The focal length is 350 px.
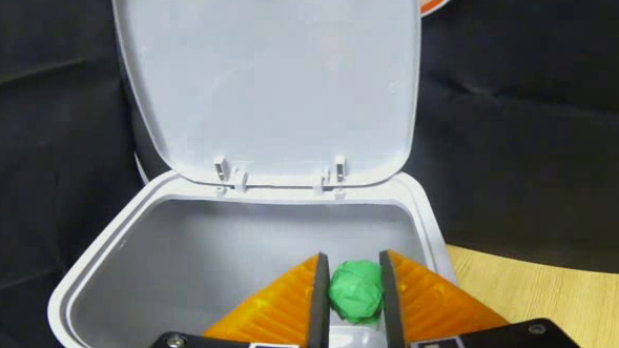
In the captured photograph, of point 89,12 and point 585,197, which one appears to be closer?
point 585,197

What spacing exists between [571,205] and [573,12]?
26.2 centimetres

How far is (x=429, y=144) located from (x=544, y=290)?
0.332 m

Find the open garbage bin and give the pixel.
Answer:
(86, 290)

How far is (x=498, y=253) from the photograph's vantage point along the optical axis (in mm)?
447

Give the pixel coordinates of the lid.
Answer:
(267, 54)

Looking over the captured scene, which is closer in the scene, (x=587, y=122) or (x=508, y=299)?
(x=587, y=122)

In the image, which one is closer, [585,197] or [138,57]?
[138,57]

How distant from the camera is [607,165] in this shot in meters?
0.267

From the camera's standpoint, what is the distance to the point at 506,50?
9.89 inches

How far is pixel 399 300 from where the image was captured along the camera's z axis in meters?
0.107

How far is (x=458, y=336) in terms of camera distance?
2.91 inches

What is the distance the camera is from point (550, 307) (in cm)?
36.7

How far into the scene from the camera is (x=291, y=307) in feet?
0.361

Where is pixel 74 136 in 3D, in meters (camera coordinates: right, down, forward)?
(-0.329, -0.038, 0.381)

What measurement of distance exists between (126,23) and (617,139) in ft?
1.595

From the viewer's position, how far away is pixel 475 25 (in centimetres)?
24.9

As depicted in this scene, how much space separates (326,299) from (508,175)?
1.064ft

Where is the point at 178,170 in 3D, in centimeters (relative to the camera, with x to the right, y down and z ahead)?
(-12.5, 0.1, 30.4)
